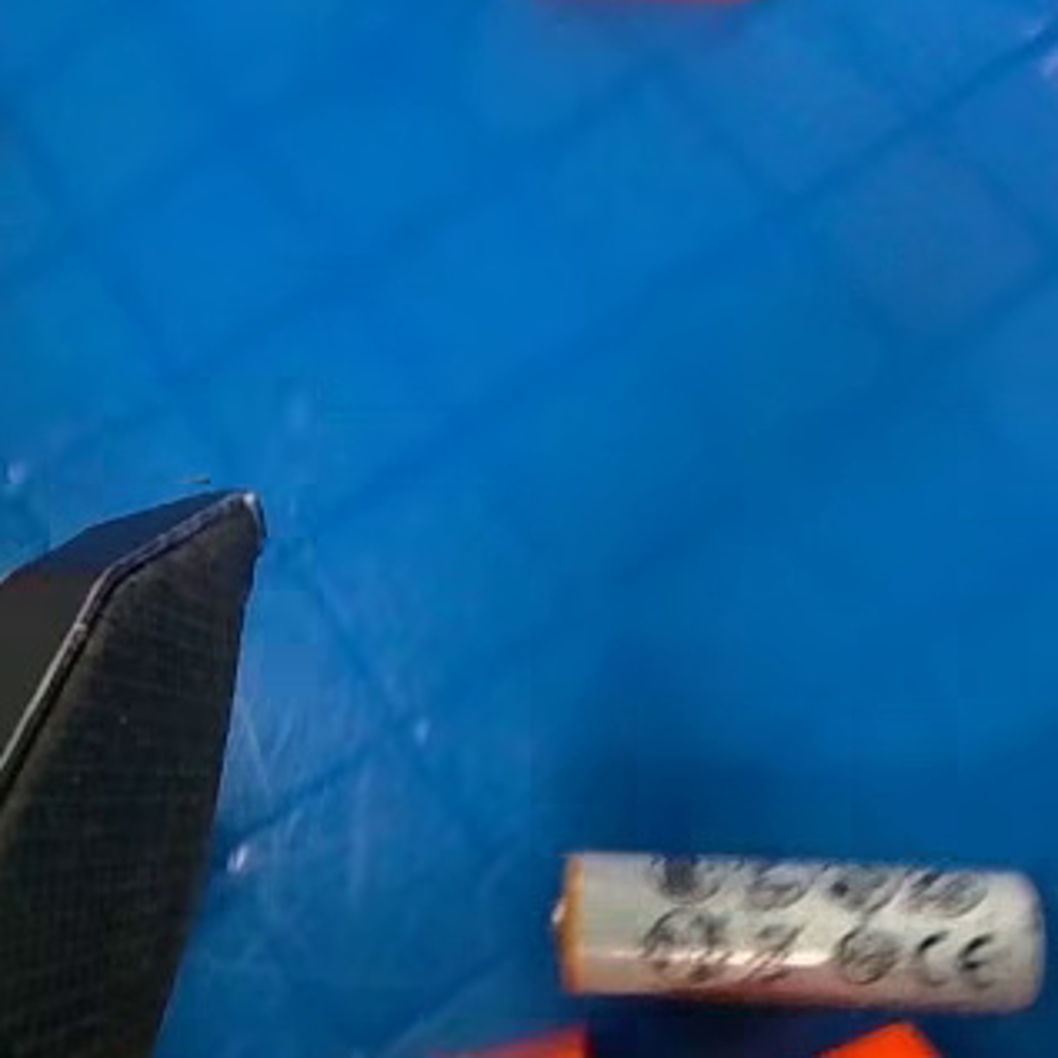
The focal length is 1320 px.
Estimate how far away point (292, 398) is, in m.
0.164
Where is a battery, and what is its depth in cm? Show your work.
Location: (796, 929)
Opposite edges: (555, 922), (1045, 945)
Size in pixels = sqrt((1045 - 555)^2 + (945 - 922)^2) = 491 px
Real size ≈ 4.8 cm
Distance = focal length * real size / size in pixels = 1320 * 4.8 / 491 = 12.9 cm
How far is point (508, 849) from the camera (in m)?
0.143
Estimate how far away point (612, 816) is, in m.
0.144
